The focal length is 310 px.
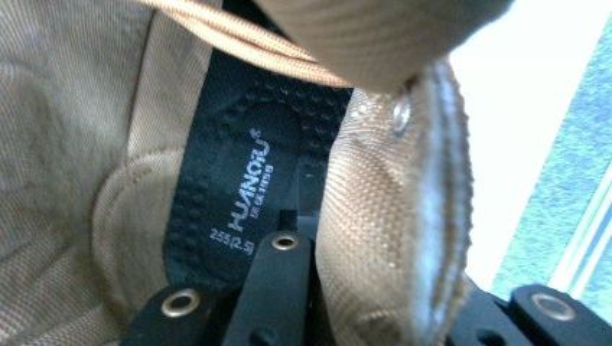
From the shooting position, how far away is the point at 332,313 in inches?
2.51

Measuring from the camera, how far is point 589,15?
0.18 metres

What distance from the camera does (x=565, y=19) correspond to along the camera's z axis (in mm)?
177

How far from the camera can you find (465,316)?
5.6 cm

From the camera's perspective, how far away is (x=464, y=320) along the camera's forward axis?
0.180 ft

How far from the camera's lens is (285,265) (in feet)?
0.23

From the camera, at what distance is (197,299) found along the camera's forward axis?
2.33 inches

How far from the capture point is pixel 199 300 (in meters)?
0.06
